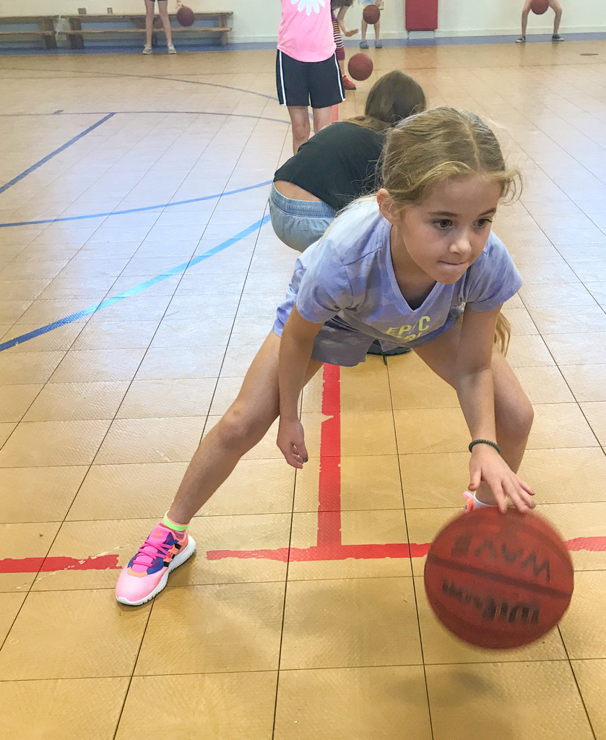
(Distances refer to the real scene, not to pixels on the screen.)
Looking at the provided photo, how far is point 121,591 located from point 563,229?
3.63m

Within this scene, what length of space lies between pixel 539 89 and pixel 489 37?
235 inches

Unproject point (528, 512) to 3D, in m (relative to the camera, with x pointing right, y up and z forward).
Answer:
(0.50, -0.32, 1.54)

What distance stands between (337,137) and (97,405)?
1479mm

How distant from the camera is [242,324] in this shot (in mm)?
3539

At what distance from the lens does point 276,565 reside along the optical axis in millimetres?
2109

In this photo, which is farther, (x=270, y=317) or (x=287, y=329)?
(x=270, y=317)

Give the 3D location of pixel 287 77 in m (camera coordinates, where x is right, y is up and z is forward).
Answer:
(-0.12, 2.15, 5.10)

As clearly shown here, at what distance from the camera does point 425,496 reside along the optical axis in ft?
7.63

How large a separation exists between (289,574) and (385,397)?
3.35 ft

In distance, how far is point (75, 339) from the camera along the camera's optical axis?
11.4 ft

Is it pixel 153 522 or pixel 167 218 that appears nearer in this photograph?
pixel 153 522

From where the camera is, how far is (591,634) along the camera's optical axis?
6.01ft

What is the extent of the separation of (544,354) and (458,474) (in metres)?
0.97

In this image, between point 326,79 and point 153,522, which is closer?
point 153,522

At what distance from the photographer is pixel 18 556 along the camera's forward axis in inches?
86.3

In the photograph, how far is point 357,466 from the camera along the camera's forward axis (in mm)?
2500

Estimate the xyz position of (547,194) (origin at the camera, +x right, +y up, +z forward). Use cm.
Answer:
(180, 129, 510)

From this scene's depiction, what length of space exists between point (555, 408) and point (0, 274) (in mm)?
3263

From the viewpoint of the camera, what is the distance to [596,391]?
2.82m

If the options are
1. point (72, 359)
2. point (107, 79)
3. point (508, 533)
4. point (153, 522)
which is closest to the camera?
point (508, 533)

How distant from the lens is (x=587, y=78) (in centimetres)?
944

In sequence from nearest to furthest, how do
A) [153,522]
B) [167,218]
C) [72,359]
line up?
[153,522] → [72,359] → [167,218]
